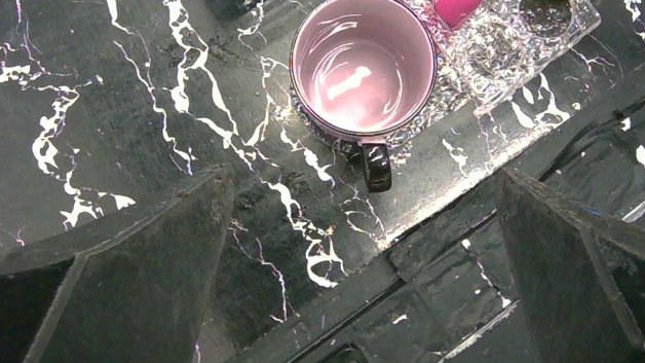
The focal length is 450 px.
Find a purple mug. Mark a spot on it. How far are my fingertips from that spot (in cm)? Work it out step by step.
Where the fingertips would meet: pixel (362, 176), depth ≈ 14.9 cm
Purple mug: pixel (364, 51), depth ≈ 35.0 cm
Forward = object depth - fingertip depth = 35.0 - 14.9 = 20.1 cm
Right of the fingertips ≈ -0.2 cm
Down from the fingertips ≈ -7.4 cm
Distance = √(forward² + right² + down²) = √(20.1² + (-0.2)² + (-7.4)²) = 21.4 cm
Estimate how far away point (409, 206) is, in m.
0.347
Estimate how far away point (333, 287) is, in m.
0.338
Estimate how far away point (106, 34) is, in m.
0.344
